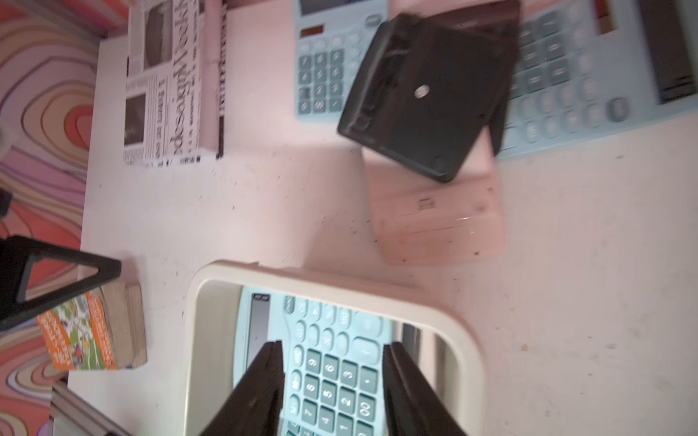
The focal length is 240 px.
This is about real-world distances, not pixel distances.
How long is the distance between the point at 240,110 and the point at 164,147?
12.6 centimetres

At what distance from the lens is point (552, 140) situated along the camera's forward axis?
0.23 m

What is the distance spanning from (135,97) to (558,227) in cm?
60.9

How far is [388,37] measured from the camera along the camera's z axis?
9.33 inches

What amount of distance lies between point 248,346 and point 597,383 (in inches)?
12.67

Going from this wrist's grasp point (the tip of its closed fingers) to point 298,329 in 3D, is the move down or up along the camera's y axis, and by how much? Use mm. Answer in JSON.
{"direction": "down", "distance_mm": 47}

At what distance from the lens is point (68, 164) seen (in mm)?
528

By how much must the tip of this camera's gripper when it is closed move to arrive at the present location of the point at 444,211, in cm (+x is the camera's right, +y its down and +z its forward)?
(10.0, -5.6, 13.4)

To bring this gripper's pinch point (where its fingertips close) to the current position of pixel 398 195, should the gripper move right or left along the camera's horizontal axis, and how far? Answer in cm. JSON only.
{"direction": "right", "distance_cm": 6.3}

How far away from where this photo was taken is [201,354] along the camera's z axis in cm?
20.8

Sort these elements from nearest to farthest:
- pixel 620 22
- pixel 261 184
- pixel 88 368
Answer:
pixel 620 22 → pixel 261 184 → pixel 88 368

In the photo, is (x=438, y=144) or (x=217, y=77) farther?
(x=217, y=77)

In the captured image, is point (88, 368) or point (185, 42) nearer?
point (185, 42)

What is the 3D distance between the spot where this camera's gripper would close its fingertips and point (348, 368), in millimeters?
136

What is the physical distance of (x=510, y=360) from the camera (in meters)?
0.24

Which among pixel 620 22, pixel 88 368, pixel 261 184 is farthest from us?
pixel 88 368

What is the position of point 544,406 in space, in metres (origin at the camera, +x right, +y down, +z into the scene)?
(0.197, 0.167, 0.231)

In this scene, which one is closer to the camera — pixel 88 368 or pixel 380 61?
pixel 380 61

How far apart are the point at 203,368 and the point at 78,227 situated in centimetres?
58.8

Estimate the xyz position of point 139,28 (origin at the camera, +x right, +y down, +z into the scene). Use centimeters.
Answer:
(-33.0, -29.6, 40.8)

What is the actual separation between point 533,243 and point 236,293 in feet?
0.96

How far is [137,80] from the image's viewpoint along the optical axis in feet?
1.33

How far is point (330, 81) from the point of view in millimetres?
306

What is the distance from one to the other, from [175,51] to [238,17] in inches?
4.32

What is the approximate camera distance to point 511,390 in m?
0.24

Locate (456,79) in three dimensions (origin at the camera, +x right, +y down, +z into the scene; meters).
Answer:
(0.108, -0.116, 0.219)

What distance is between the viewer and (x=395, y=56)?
23.7 centimetres
